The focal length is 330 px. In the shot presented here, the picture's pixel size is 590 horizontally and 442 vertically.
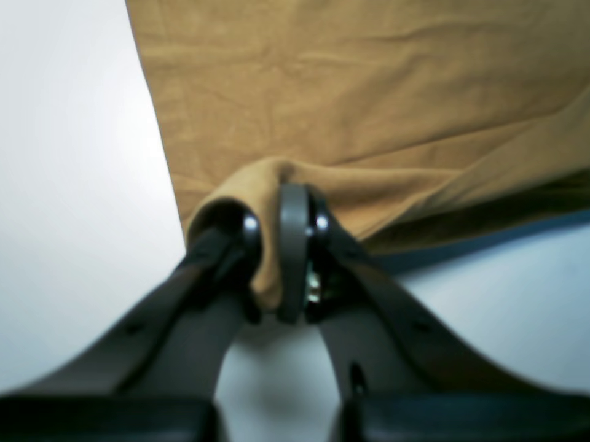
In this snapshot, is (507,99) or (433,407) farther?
(507,99)

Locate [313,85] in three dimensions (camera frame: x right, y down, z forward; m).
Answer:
(0.013, -0.094, 0.233)

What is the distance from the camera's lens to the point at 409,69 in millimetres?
249

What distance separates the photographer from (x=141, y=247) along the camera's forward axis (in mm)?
201

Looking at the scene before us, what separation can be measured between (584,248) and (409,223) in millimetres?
156

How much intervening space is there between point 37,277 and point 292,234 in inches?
7.10

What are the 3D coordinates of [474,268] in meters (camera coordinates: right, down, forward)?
(0.126, 0.034, 0.241)

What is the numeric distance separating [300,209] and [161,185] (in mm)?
140

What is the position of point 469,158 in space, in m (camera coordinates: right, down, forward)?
(0.125, -0.045, 0.246)

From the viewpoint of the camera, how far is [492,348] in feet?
0.771

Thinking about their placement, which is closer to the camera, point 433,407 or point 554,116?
point 433,407

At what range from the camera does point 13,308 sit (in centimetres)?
18.5

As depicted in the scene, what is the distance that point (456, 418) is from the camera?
0.039m

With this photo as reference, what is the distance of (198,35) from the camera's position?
0.729 ft

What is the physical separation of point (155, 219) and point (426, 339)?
0.183 m

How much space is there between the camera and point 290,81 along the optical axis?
0.755ft

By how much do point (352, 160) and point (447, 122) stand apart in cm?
7.9

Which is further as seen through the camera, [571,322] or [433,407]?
[571,322]

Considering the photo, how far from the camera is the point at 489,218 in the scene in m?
0.238

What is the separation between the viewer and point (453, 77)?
0.255 m

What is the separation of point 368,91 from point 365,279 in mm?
196
